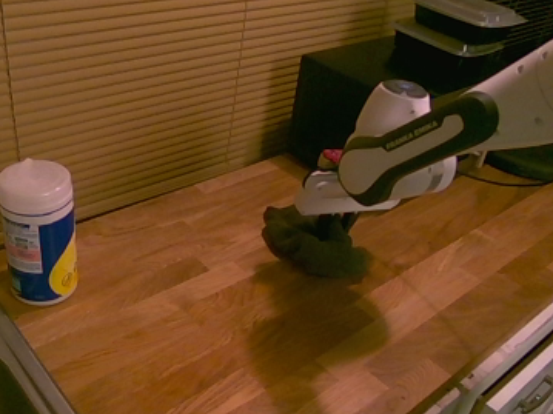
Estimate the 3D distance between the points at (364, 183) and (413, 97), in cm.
15.9
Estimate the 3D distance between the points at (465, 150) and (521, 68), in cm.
10.7
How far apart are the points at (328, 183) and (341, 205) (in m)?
0.07
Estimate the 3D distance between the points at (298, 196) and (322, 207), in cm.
4.5
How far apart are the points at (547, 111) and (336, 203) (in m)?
0.42
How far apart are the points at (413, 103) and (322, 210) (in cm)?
24.1
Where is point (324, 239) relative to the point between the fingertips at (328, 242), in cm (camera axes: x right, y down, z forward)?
-1.4, -0.7, -2.7
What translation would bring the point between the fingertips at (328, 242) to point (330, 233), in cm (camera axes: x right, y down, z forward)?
-0.5, -1.9, -4.0
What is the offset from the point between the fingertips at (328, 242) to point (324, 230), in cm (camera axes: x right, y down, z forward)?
-1.5, -2.4, -3.5
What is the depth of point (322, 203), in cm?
103.1
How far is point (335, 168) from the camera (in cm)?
99.9
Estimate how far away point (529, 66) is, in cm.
67.5
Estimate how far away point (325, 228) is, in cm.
110.5
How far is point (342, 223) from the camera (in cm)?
111.6
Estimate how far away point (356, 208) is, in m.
1.06
